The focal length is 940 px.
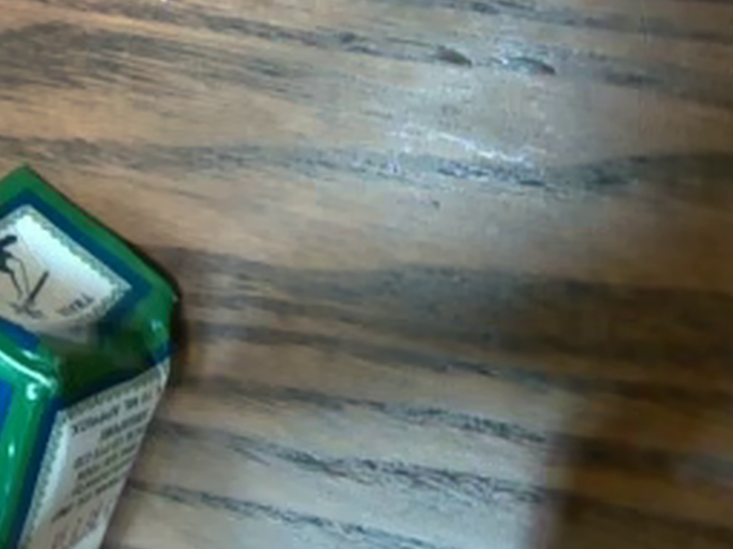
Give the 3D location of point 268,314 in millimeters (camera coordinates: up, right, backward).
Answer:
(-5, -12, -107)

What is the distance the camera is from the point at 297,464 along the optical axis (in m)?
0.11

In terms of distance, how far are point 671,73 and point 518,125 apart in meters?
0.01

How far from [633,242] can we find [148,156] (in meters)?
0.05

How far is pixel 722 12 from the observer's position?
0.290 ft

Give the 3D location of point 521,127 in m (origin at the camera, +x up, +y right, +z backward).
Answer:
(0.015, 0.015, -0.095)

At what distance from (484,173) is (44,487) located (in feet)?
0.18

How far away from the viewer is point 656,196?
0.09 meters

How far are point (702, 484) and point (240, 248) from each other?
0.180ft

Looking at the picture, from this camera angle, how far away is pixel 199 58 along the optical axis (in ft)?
0.33

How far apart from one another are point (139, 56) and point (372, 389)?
4.6 centimetres

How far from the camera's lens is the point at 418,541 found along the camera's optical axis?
110 mm

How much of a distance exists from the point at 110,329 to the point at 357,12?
0.04m

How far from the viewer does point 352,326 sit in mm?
105

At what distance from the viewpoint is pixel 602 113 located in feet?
0.30

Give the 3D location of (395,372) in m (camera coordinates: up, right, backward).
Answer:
(-0.011, 0.003, -0.105)

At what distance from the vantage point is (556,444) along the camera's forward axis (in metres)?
0.10

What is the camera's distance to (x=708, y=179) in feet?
0.30
